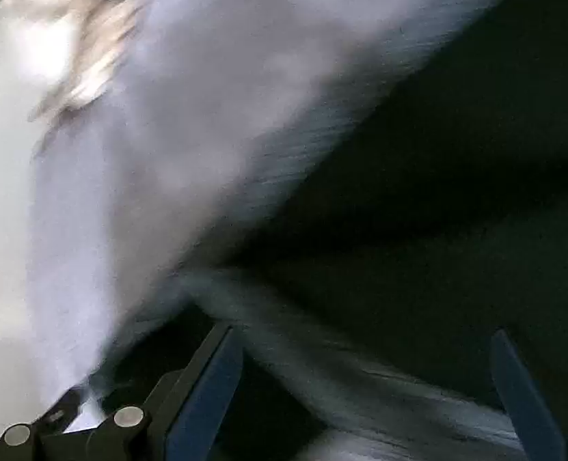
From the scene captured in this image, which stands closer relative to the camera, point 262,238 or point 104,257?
point 262,238

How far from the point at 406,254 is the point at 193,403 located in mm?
148

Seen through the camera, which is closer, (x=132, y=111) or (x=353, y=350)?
(x=353, y=350)

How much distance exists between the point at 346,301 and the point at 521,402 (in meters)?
0.15

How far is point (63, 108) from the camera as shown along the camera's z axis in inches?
25.91

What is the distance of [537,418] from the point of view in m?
0.07

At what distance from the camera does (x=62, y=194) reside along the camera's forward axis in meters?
0.67

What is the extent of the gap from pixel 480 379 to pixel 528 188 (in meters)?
0.09

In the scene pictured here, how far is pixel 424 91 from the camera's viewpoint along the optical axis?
0.670 feet

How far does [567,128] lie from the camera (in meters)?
0.15

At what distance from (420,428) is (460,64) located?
0.19 metres

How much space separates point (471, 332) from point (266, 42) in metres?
0.25

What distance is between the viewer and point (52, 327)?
67.4 centimetres

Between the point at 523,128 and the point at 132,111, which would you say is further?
the point at 132,111

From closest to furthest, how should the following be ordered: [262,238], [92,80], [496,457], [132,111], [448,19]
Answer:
[496,457] → [448,19] → [262,238] → [132,111] → [92,80]

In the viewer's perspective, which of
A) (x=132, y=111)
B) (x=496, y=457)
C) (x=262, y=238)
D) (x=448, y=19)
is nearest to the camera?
(x=496, y=457)

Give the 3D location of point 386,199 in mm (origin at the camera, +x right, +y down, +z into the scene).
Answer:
(54, -17, 218)

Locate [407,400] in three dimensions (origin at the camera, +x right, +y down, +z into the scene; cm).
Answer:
(6.2, 9.0, 20.0)

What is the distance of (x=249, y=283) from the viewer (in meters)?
0.29

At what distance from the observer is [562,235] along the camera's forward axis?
0.15 m

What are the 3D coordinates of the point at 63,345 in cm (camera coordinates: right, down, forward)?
(-37.7, 18.8, 61.9)

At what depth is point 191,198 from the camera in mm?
345

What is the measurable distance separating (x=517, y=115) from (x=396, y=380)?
0.15m
